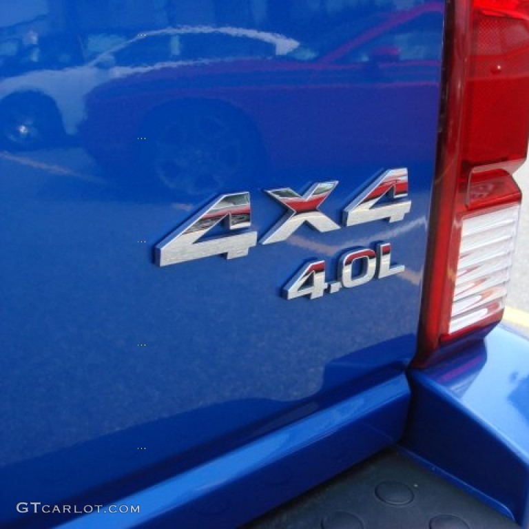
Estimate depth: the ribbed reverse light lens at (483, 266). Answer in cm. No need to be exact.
123 cm

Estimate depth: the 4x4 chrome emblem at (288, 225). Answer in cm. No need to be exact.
102 cm

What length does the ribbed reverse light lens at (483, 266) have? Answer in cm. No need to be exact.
13 cm

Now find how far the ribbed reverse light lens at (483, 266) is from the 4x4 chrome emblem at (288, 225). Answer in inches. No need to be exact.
11 in

